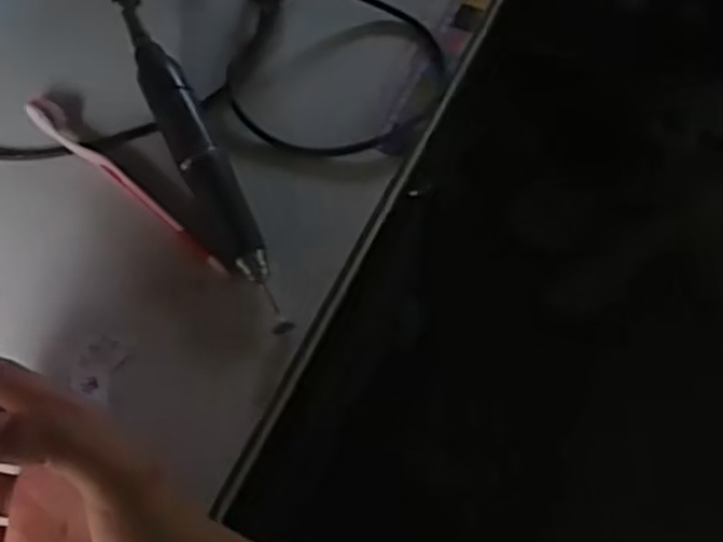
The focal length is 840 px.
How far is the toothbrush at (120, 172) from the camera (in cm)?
46.2
